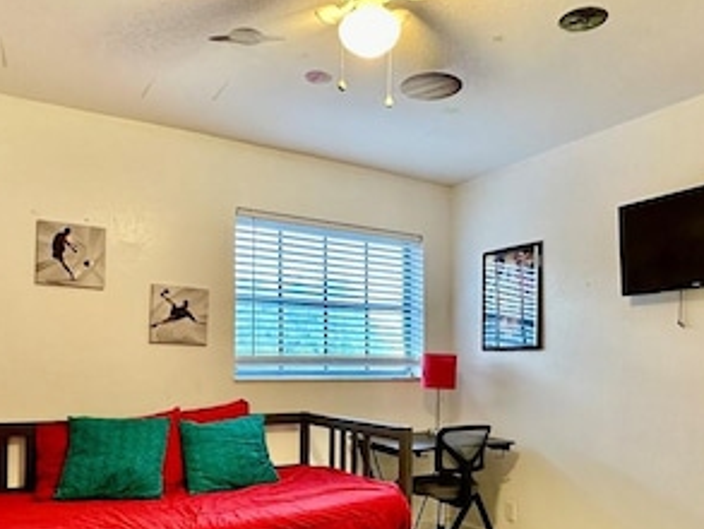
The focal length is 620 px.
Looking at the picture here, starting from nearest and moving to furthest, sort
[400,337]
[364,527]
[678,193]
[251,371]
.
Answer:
[364,527], [678,193], [251,371], [400,337]

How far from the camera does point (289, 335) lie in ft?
12.0

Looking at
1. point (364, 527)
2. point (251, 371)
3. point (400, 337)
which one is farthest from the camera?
point (400, 337)

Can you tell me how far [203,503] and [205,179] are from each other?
1804mm

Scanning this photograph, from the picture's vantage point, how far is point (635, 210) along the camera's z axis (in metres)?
3.10

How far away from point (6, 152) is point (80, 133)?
0.35m

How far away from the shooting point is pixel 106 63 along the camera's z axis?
2.71 metres

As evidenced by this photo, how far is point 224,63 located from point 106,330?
4.58 feet

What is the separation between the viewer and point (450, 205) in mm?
4398

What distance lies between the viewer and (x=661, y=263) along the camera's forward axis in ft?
9.61

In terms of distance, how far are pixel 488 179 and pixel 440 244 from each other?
532 mm

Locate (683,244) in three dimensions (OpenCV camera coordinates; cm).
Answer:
(152, -7, 286)

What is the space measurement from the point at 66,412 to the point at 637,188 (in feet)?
9.93

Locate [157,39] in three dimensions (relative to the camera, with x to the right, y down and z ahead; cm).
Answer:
(-75, -83, 252)

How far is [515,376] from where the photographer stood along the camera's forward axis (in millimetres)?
3699

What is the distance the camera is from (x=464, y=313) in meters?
4.18

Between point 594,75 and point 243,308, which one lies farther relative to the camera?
point 243,308

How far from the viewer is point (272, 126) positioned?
3.38 meters

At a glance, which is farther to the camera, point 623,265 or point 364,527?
point 623,265

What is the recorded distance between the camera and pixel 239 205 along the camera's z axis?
356 cm

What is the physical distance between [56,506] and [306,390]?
1.57m

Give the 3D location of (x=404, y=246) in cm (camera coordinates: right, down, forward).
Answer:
(36, -8, 421)
